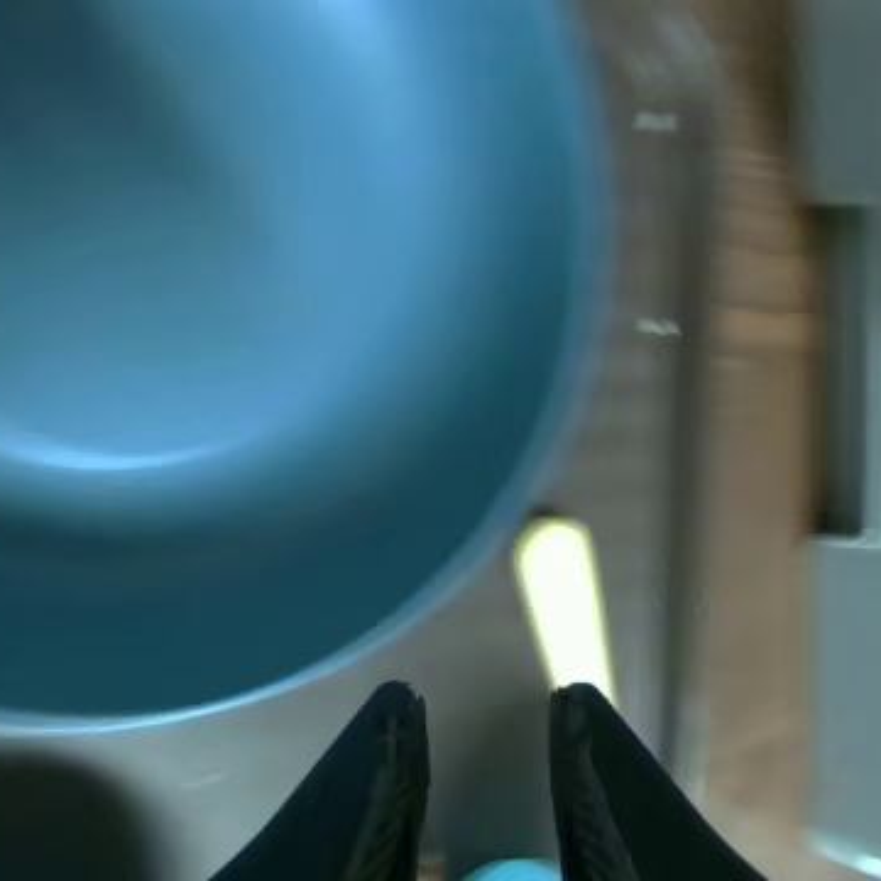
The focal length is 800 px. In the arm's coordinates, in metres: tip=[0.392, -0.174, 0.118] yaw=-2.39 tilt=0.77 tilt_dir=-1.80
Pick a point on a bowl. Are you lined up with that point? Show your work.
Bowl: pixel (108, 319)
Going straight down, the gripper lands at: (185, 572)
Gap right in the image ~ -0.010 m
Gap up in the image ~ 0.056 m
Image right, in the arm's axes = (cos(yaw), sin(yaw)) = (cos(-2.39), sin(-2.39)) = (-0.731, -0.683)
Image up, in the arm's axes = (-sin(yaw), cos(yaw)) = (0.683, -0.731)
Move = gap right * image right + gap up * image up = -0.010 * (-0.731, -0.683) + 0.056 * (0.683, -0.731) = (0.046, -0.034) m
New position = tip + move = (0.392, -0.174) + (0.046, -0.034) = (0.438, -0.208) m
Length of the move = sqrt(0.046**2 + (-0.034)**2) = 0.057 m
Lined up (within 0.02 m)? 0.057 >= 0.02, so no
